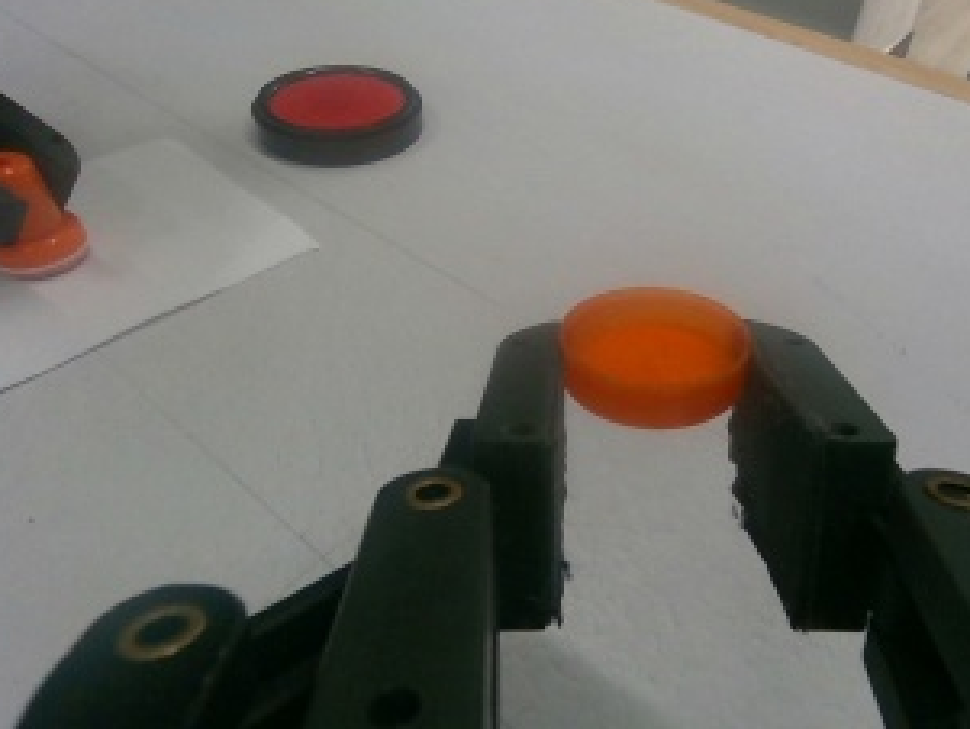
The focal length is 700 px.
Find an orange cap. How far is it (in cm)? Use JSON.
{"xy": [46, 253], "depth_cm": 21.2}
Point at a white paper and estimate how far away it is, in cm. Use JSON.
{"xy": [188, 237], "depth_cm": 23.8}
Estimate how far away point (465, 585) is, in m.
0.056
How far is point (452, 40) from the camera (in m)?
0.381
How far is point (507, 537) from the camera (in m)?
0.073
